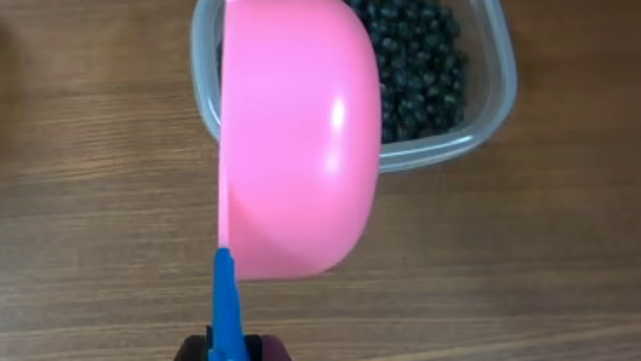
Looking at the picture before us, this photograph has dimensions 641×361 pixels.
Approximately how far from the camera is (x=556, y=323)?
35.9cm

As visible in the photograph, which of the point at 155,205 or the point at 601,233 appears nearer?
the point at 155,205

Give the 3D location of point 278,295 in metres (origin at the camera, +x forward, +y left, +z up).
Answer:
(0.326, 0.025, -0.066)

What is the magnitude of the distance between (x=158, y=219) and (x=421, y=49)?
0.577 feet

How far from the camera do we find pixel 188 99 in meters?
0.336

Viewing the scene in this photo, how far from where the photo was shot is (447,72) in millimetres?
319

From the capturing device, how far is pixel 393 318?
338 mm

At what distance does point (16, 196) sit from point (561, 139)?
338 millimetres

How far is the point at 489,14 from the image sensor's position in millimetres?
304

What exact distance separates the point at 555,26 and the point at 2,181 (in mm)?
367

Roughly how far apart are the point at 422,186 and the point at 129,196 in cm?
17.7

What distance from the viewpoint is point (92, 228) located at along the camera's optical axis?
1.016ft

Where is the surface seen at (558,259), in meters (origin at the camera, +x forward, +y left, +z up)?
(0.367, -0.141, -0.047)

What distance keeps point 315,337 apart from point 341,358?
0.061ft

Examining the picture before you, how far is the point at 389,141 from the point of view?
301mm

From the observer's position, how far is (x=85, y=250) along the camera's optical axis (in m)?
0.307

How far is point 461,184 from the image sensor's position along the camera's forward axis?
363 mm

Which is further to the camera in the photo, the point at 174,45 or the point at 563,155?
the point at 563,155

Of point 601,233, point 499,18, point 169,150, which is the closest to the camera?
point 499,18

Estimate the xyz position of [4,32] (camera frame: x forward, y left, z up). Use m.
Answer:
(0.319, 0.195, 0.092)

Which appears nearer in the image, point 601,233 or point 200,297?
point 200,297

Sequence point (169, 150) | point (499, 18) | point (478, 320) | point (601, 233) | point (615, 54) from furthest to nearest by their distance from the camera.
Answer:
1. point (615, 54)
2. point (601, 233)
3. point (478, 320)
4. point (169, 150)
5. point (499, 18)

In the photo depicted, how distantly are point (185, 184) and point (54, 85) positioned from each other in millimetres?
101
